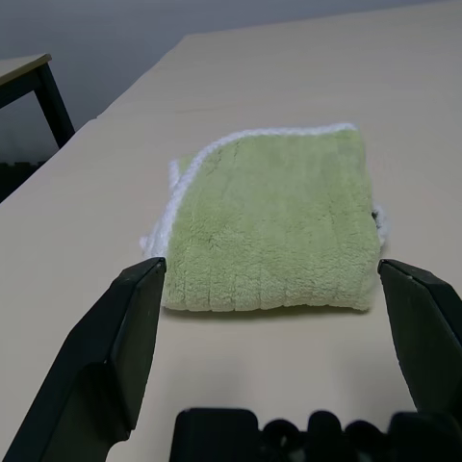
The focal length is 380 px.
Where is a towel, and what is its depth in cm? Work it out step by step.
Position in the image: (271, 223)
Edge pixels: (160, 218), (384, 216)
Apparent span = √((384 - 160)² + (218 - 216)²) = 224 px
Actual span ≈ 13.2 cm
Depth = focal length × actual span / apparent span = 380 × 13.2 / 224 = 22.4 cm
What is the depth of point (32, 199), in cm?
36.7
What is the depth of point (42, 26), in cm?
140.0
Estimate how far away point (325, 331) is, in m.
0.193
